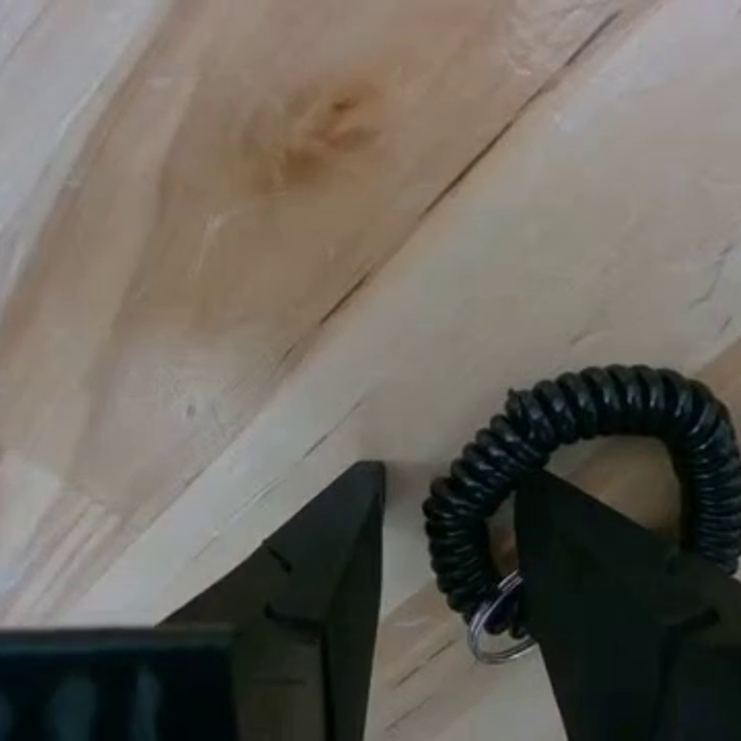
> Must the end effector translate rightward to align with the black coil?
a) Yes b) No
a
> Homework: in the wrist camera image, how far above or below the gripper axis is the black coil?
a) down by 21 mm b) up by 21 mm
b
